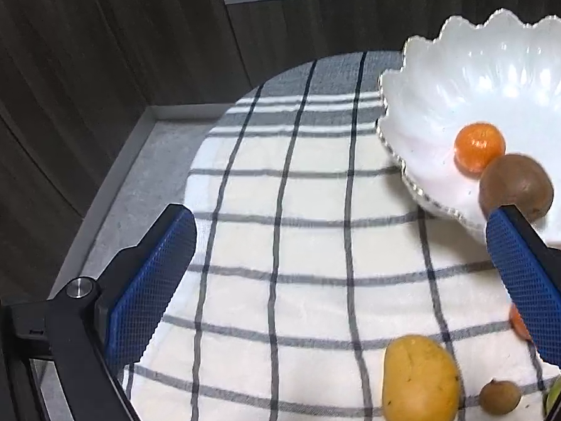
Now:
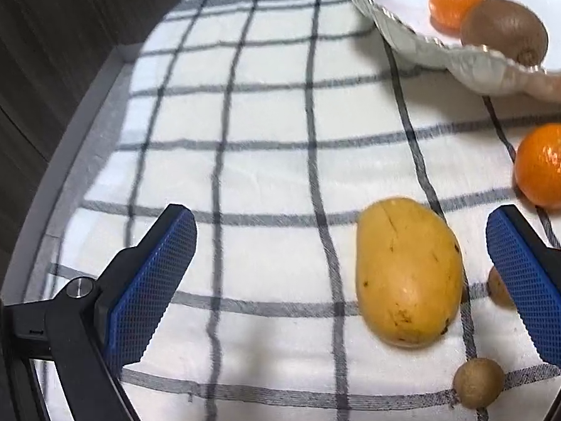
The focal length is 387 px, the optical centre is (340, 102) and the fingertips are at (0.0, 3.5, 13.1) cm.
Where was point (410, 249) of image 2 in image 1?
[422, 381]
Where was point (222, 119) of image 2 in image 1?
[273, 252]
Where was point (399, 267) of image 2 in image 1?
[413, 394]
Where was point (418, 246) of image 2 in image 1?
[428, 379]
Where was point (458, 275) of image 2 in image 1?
[457, 396]
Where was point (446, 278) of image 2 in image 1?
[447, 402]
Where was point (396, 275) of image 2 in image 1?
[411, 399]
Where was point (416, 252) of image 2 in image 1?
[426, 383]
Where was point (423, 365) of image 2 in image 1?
out of view
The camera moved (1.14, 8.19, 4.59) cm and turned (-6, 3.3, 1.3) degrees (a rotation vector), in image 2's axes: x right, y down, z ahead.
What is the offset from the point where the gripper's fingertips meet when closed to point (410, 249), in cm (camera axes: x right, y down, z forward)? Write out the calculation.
Match in image 1: (422, 381)
Lens distortion: too large to triangulate
Estimated depth ≈ 15.6 cm
Right of the camera ≈ 3.0 cm
Down from the camera ≈ 6.3 cm
Offset = (right, down, depth) - fingertips = (3.0, 6.3, 15.6) - (0.0, 3.5, 13.1) = (3.0, 2.8, 2.5) cm
Between the fingers? no
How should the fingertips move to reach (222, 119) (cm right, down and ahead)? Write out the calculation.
Match in image 1: (273, 252)
Lens distortion: too large to triangulate
Estimated depth ≈ 26.4 cm
Right of the camera ≈ -8.3 cm
Down from the camera ≈ 1.2 cm
Offset = (right, down, depth) - fingertips = (-8.3, 1.2, 26.4) - (0.0, 3.5, 13.1) = (-8.3, -2.3, 13.3) cm
Between the fingers? no
